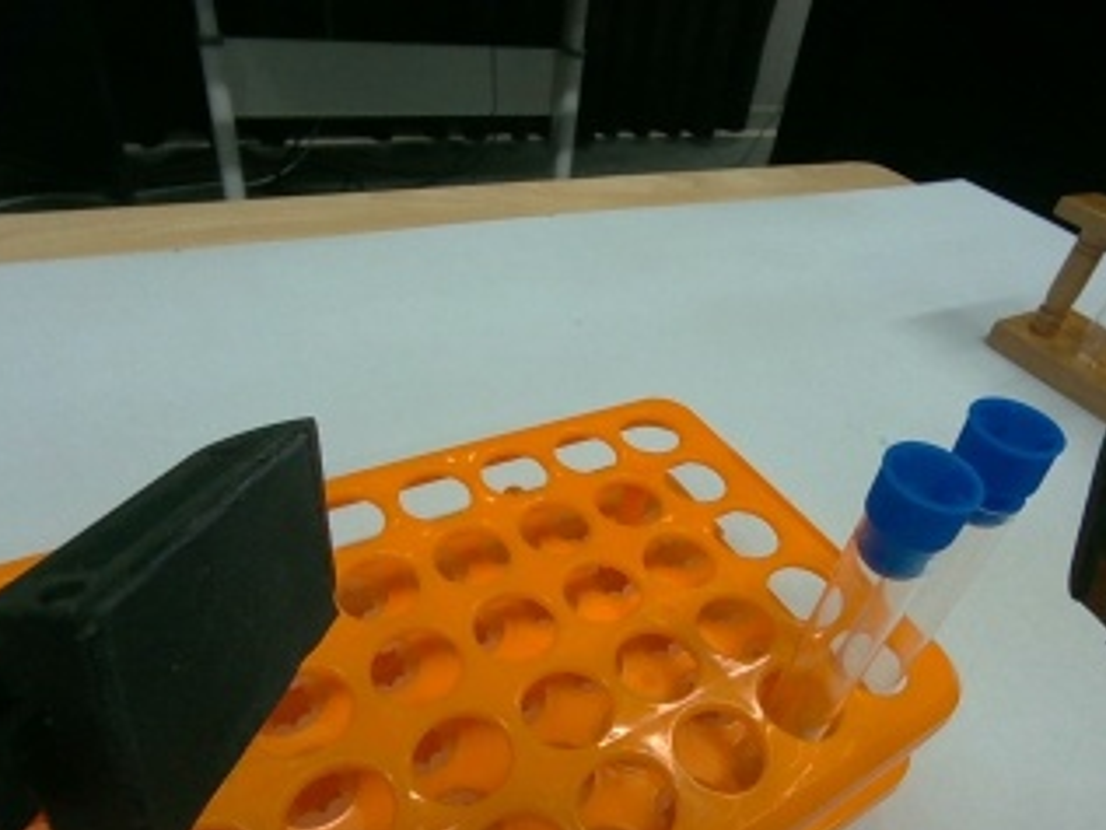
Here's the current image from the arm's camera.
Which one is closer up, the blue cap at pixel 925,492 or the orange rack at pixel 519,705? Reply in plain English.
The blue cap sits closer.

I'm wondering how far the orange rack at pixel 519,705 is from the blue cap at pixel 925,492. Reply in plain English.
I get 9 centimetres.

